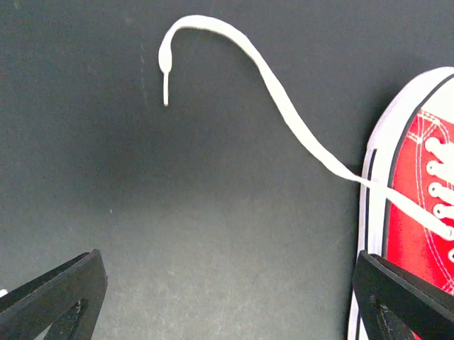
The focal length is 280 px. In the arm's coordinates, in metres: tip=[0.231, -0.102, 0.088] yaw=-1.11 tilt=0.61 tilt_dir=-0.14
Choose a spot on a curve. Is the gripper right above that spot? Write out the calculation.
Curve: pixel (284, 106)
Spot straight below the gripper: (181, 231)
Offset right in the picture ≈ 0.071 m
Offset up in the picture ≈ 0.085 m
Picture right, in the arm's axes = (cos(yaw), sin(yaw)) = (cos(-1.11), sin(-1.11)) = (0.445, -0.896)
Picture up, in the arm's axes = (-sin(yaw), cos(yaw)) = (0.896, 0.445)
Move = offset right · picture right + offset up · picture up = 0.071 · (0.445, -0.896) + 0.085 · (0.896, 0.445) = (0.108, -0.026) m
Goal = tip + move = (0.231, -0.102) + (0.108, -0.026) = (0.339, -0.128) m
Distance to move = √(0.108² + (-0.026)²) = 0.111 m
Lined up (within 0.02 m)? 0.111 ≥ 0.02, so no
